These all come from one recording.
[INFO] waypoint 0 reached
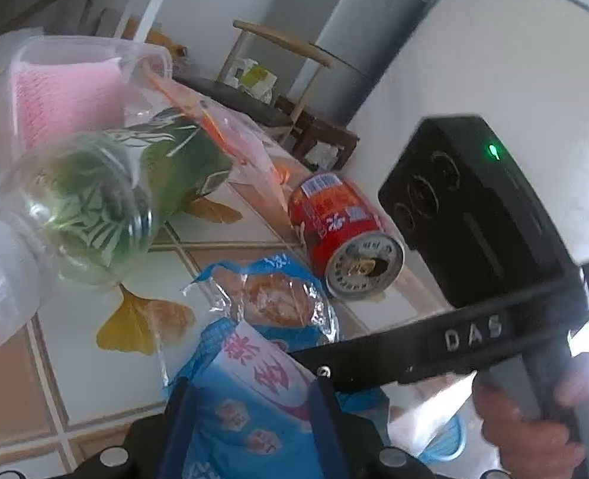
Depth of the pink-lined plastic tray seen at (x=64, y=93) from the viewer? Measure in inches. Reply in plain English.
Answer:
The estimated depth of the pink-lined plastic tray seen at (x=64, y=93) from the camera is 5.9 in.
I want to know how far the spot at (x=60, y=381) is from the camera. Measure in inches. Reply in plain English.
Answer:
The camera is separated from the spot at (x=60, y=381) by 4.1 in.
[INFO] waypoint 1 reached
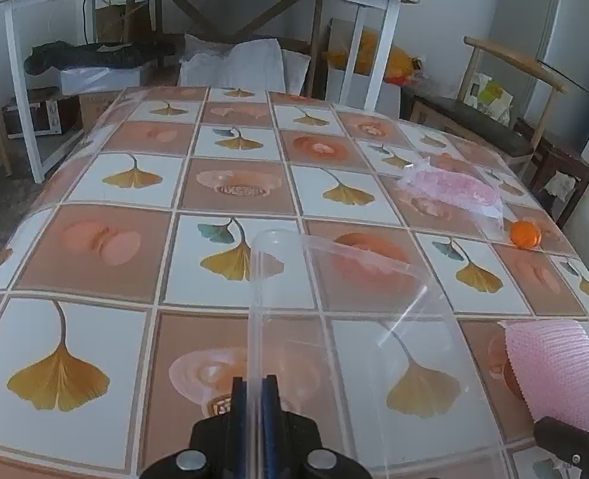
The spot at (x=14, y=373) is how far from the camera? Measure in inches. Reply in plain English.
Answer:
The camera is separated from the spot at (x=14, y=373) by 5.2 in.
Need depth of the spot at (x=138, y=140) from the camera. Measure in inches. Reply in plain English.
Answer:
The spot at (x=138, y=140) is at a depth of 14.3 in.
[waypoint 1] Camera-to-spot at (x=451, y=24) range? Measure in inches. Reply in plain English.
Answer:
The spot at (x=451, y=24) appears at a camera distance of 70.2 in.
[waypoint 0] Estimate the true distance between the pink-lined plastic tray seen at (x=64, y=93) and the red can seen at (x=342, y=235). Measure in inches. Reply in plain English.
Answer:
distance from the pink-lined plastic tray seen at (x=64, y=93) to the red can seen at (x=342, y=235) is roughly 7.2 in
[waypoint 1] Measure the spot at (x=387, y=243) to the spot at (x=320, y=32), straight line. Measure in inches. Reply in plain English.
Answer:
From the spot at (x=387, y=243) to the spot at (x=320, y=32) it is 65.5 in.
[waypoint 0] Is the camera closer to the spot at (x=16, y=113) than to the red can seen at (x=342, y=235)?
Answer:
Yes.
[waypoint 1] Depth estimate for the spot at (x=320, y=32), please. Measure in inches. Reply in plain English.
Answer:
The distance from the camera to the spot at (x=320, y=32) is 62.7 in.
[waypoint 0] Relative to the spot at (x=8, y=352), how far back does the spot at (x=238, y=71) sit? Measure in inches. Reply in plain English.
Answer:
The extra depth of the spot at (x=238, y=71) over the spot at (x=8, y=352) is 74.2 in.
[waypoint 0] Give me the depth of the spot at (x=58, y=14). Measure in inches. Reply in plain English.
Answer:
In camera coordinates, the spot at (x=58, y=14) has a depth of 52.8 in.
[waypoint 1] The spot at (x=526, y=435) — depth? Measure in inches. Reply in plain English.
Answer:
The z-distance from the camera to the spot at (x=526, y=435) is 6.5 in.
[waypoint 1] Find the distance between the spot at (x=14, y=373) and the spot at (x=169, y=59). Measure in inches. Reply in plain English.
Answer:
The segment joining the spot at (x=14, y=373) and the spot at (x=169, y=59) has a length of 53.9 in.
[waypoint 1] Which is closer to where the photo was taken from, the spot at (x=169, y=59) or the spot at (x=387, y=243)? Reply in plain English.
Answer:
Between the spot at (x=169, y=59) and the spot at (x=387, y=243), the one more in the foreground is the spot at (x=387, y=243).
